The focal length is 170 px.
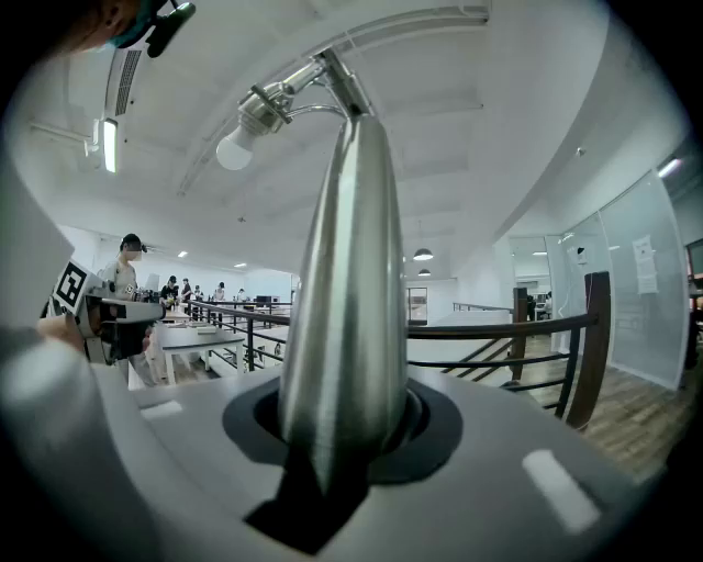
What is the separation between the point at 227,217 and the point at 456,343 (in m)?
6.310

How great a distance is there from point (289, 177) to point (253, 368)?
344.2 cm

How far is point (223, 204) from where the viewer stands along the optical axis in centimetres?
359.6

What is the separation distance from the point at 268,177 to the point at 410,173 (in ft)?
9.593

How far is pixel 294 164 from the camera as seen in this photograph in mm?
2677

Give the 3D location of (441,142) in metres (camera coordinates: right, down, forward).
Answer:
(1.495, -2.262, 2.071)

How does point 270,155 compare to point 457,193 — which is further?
point 457,193

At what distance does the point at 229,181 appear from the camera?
2854mm

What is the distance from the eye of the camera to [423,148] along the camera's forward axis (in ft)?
7.474

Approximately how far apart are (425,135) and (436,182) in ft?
4.081

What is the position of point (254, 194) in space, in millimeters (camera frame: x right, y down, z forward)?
(-2325, -2046, 3447)

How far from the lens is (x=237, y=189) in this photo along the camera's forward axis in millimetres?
3165

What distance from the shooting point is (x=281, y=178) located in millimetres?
3022

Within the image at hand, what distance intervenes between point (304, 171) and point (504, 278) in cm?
444.9

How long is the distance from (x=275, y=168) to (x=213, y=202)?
2238 mm

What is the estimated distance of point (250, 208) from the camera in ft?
12.939

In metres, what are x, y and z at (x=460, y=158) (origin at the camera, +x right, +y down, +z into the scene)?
(2.023, -2.211, 2.309)

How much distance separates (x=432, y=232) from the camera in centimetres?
501.7

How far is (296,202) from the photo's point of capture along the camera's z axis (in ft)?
12.719
